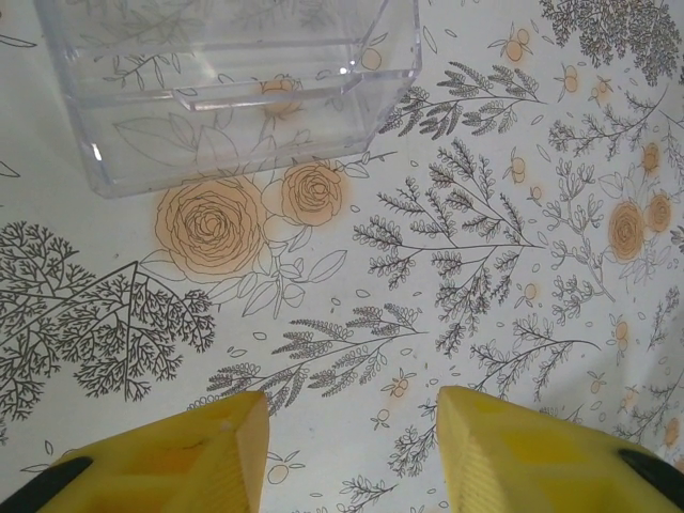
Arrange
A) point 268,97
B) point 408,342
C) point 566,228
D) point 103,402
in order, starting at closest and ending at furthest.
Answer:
point 103,402
point 268,97
point 408,342
point 566,228

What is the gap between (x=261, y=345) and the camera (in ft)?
0.54

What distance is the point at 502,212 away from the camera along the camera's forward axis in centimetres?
21.9

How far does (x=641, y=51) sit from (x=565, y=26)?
76 millimetres

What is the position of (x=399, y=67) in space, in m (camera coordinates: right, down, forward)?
(0.024, -0.085, 0.186)

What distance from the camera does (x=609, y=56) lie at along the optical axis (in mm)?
255

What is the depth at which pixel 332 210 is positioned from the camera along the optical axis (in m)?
0.17

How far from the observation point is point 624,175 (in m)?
0.27

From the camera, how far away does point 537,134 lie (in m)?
0.23

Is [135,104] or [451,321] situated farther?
[451,321]

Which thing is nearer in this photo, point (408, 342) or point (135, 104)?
point (135, 104)

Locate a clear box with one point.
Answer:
[235,96]

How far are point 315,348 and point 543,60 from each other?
19.9 centimetres

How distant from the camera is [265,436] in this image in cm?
9.3

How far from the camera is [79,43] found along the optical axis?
0.433ft

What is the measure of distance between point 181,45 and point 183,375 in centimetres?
11.8

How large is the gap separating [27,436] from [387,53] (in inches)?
7.71

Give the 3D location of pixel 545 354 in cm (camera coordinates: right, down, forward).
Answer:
(11.6, 5.6, 24.0)
